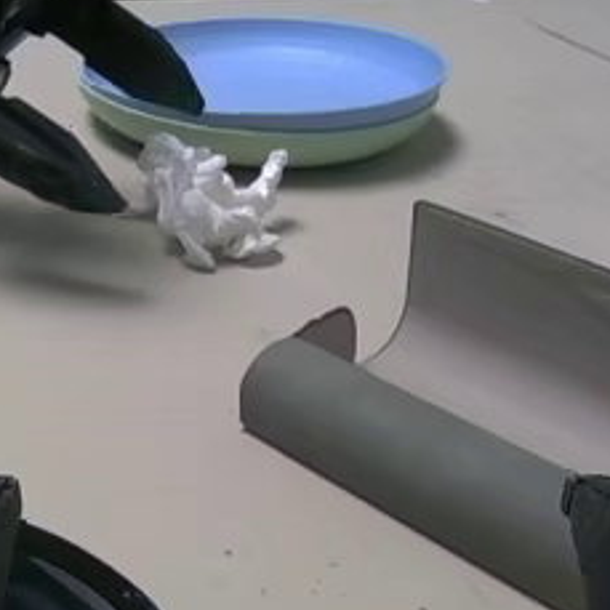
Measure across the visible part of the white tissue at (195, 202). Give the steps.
Real span ≈ 4.8 cm
Endpoints: (151, 198), (270, 211)
Span in the image = √((270 − 151)² + (211 − 198)²) = 120 px
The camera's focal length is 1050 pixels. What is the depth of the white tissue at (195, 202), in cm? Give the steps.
Distance = focal length × real span ÷ span in the image = 1050 × 4.8 ÷ 120 = 42.0 cm
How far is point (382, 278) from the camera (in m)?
0.405
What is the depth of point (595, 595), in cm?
11.6
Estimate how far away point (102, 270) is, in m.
0.394
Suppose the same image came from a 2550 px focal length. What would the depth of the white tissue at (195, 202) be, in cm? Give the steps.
Distance = focal length × real span ÷ span in the image = 2550 × 4.8 ÷ 120 = 102.0 cm
